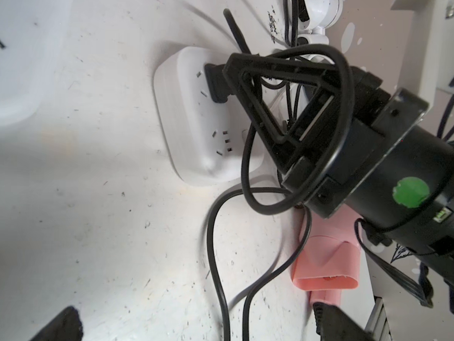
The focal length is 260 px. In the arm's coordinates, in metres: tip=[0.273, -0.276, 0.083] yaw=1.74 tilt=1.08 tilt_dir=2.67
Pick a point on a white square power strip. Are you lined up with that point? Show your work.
White square power strip: at (204, 127)
Where the gripper would land if lowered straight down: (103, 299)
Gap right in the image ≈ 0.046 m
Gap up in the image ≈ 0.102 m
Image right, in the arm's axes = (cos(yaw), sin(yaw)) = (cos(1.74), sin(1.74)) = (-0.168, 0.986)
Image up, in the arm's axes = (-sin(yaw), cos(yaw)) = (-0.986, -0.168)
Move = gap right * image right + gap up * image up = 0.046 * (-0.168, 0.986) + 0.102 * (-0.986, -0.168) = (-0.108, 0.028) m
New position = tip + move = (0.273, -0.276) + (-0.108, 0.028) = (0.165, -0.248) m
Length of the move = sqrt((-0.108)^2 + 0.028^2) = 0.112 m
Lined up (within 0.02 m)? 0.112 >= 0.02, so no
